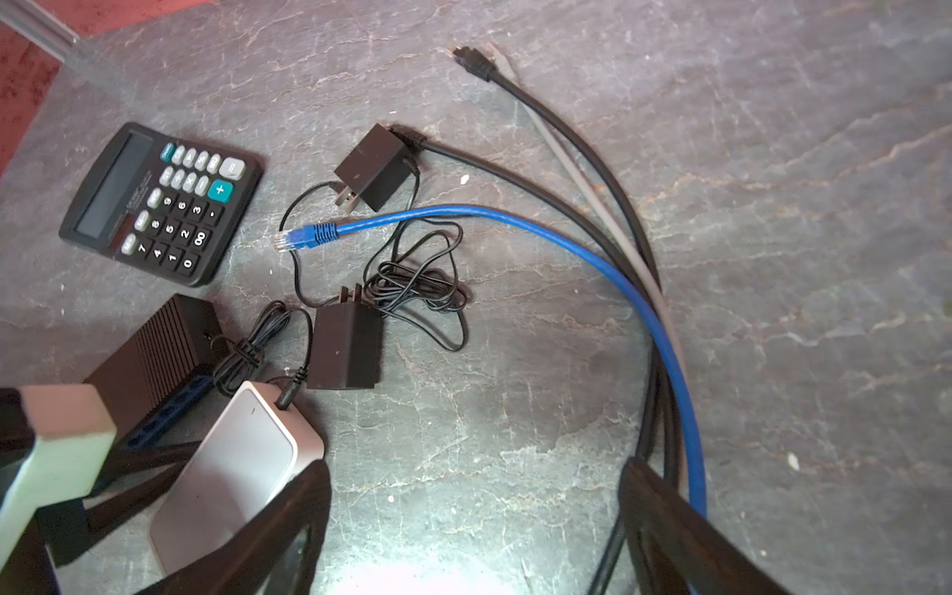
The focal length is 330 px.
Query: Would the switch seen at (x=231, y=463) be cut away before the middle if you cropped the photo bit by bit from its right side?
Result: no
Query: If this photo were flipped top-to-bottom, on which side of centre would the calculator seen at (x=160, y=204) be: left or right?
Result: left
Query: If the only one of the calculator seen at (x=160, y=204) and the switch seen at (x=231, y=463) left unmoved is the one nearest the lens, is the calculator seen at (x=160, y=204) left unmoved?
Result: no
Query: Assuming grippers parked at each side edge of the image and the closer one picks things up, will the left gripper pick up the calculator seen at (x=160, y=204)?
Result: yes
